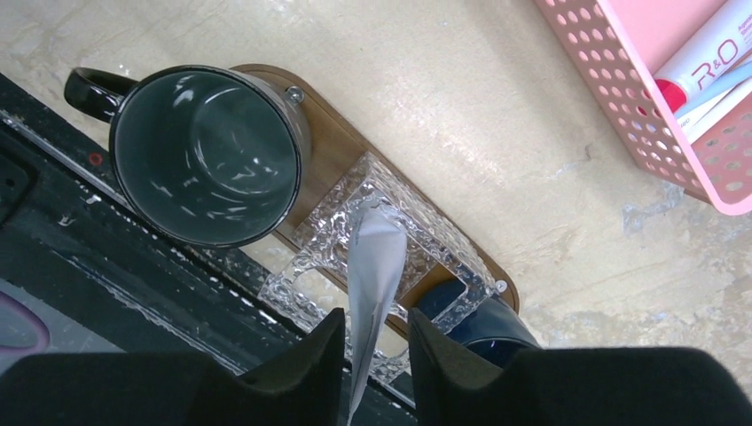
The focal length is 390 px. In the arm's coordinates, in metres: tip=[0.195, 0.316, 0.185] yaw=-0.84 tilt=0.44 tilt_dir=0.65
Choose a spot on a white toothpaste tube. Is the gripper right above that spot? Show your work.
White toothpaste tube: at (719, 43)
Going straight down, the gripper lands at: (375, 294)
Gap right in the image: about 0.241 m
Gap up in the image: about 0.116 m
Image right, in the arm's axes = (cos(yaw), sin(yaw)) = (cos(-0.84), sin(-0.84)) = (0.667, -0.745)
Image up, in the arm's axes = (-sin(yaw), cos(yaw)) = (0.745, 0.667)
Move = gap right * image right + gap up * image up = 0.241 * (0.667, -0.745) + 0.116 * (0.745, 0.667) = (0.247, -0.102) m
New position = tip + move = (0.195, 0.316) + (0.247, -0.102) = (0.442, 0.214) m
Distance to move = sqrt(0.247^2 + (-0.102)^2) = 0.267 m
Lined up (within 0.02 m)? 0.267 >= 0.02, so no
